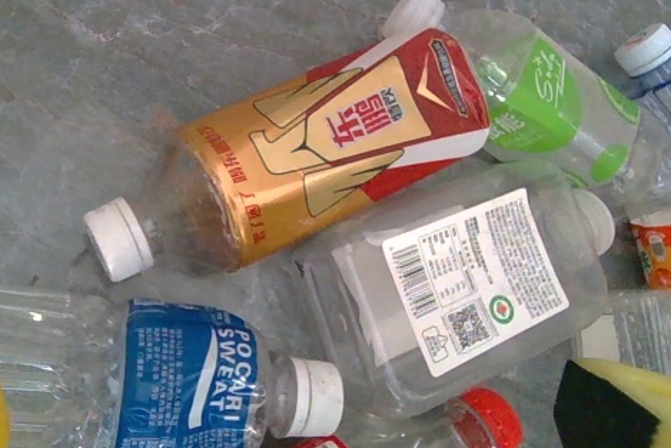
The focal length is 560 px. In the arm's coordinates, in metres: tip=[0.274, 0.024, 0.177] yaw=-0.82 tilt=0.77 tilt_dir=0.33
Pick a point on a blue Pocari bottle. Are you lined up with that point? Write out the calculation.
Blue Pocari bottle: pixel (162, 394)
Spot straight below the gripper: (166, 354)
Offset right in the picture: about -0.001 m
Offset up in the picture: about -0.013 m
Picture right, in the arm's axes = (cos(yaw), sin(yaw)) = (cos(-0.82), sin(-0.82)) = (0.682, -0.731)
Picture up, in the arm's axes = (-sin(yaw), cos(yaw)) = (0.731, 0.682)
Move = offset right * picture right + offset up * picture up = -0.001 * (0.682, -0.731) + (-0.013) * (0.731, 0.682) = (-0.010, -0.008) m
Goal = tip + move = (0.274, 0.024) + (-0.010, -0.008) = (0.264, 0.016) m
Length of the move = sqrt((-0.010)^2 + (-0.008)^2) = 0.013 m
Lined up (within 0.02 m)? 0.013 < 0.02, so yes
